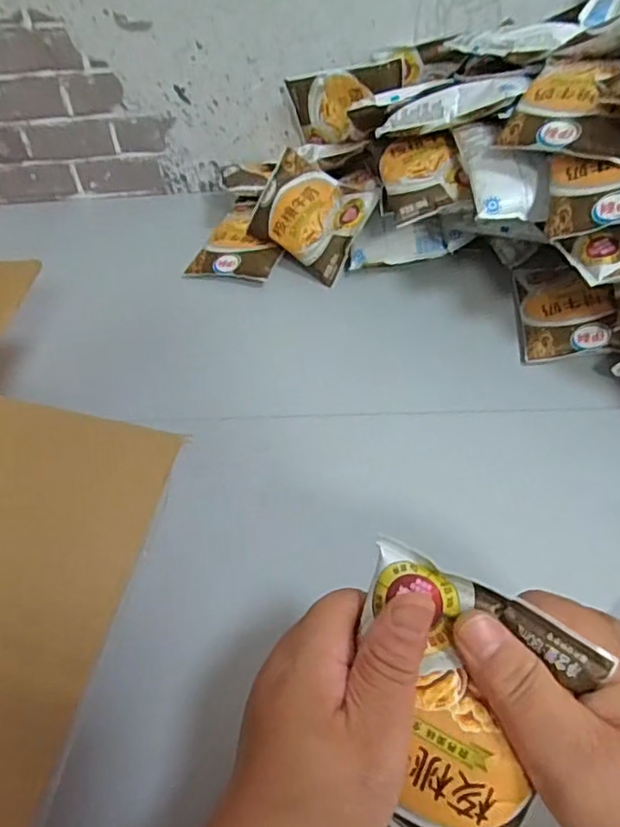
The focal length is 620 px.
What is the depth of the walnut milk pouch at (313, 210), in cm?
62.7
